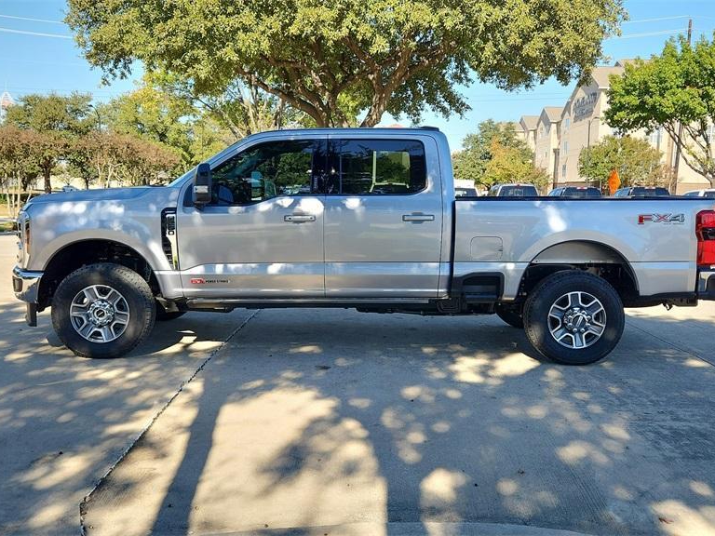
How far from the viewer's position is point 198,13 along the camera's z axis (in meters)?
13.9

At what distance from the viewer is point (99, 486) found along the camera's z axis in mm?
3382

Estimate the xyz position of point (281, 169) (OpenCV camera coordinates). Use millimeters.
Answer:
(-701, -911, 5770)

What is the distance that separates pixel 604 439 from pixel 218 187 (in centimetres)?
380

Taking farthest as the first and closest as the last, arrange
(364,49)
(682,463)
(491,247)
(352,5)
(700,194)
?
(700,194)
(364,49)
(352,5)
(491,247)
(682,463)

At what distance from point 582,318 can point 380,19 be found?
1009 centimetres

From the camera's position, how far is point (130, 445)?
3.88 metres

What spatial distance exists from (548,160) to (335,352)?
66451mm

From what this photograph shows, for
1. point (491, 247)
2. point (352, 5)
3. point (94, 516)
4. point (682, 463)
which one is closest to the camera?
point (94, 516)

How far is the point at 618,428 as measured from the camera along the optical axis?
4.14 meters

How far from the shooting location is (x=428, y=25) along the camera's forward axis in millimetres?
13747

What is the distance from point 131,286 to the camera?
565cm

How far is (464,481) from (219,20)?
507 inches

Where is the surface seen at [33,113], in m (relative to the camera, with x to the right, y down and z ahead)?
(-22.71, -10.86, 44.12)

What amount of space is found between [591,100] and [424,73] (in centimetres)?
3881

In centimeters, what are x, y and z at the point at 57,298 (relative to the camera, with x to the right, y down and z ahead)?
(-270, 27, 567)

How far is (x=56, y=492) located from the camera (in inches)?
131

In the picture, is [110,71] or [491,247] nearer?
[491,247]

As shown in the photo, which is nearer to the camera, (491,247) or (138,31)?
(491,247)

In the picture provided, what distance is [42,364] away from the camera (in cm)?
562

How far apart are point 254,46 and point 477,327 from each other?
9.38 meters

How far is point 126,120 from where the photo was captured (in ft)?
171

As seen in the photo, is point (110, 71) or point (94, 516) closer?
point (94, 516)
